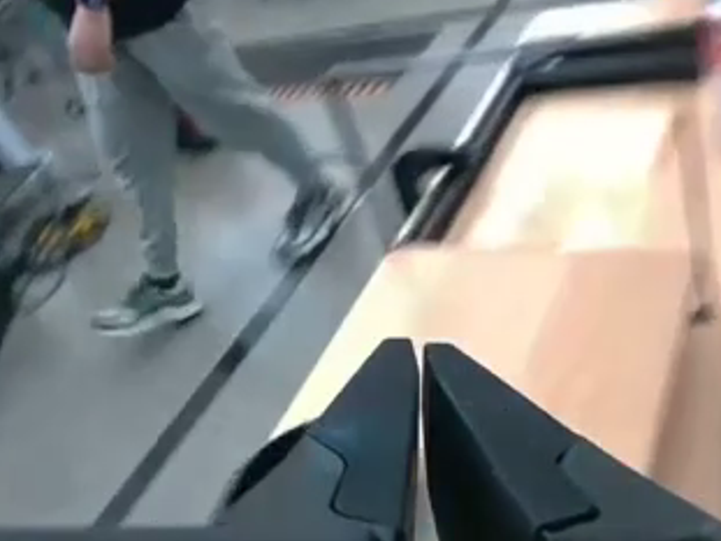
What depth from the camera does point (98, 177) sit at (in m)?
3.146

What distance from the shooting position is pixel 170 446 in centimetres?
176.3

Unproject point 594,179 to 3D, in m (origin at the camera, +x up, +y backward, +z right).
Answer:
(0.069, -0.571, 0.178)

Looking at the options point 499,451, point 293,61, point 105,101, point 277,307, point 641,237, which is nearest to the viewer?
point 499,451

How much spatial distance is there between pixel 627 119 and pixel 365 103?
2.268m

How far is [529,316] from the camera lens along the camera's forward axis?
427 mm

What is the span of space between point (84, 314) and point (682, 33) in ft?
6.858

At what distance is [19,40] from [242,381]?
3092 mm

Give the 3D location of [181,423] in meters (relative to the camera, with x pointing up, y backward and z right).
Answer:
(-0.367, -1.815, -0.430)

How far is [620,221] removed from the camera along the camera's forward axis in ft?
1.729

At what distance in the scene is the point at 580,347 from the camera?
0.395 metres

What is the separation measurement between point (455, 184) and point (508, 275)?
0.169 m

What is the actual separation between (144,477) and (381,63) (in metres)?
1.943

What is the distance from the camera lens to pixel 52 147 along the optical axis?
3.566 metres

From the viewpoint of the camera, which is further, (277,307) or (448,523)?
(277,307)

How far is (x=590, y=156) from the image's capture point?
0.597m

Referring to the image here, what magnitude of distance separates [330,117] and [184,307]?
3.371 ft

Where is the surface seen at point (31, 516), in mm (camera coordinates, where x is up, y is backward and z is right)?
(-570, -1746, -766)

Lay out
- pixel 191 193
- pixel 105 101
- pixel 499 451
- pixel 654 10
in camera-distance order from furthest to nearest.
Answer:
pixel 191 193 → pixel 105 101 → pixel 654 10 → pixel 499 451

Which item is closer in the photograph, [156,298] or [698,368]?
[698,368]

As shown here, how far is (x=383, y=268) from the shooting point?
0.513 meters

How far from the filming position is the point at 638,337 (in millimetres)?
386

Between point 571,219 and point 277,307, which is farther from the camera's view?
point 277,307
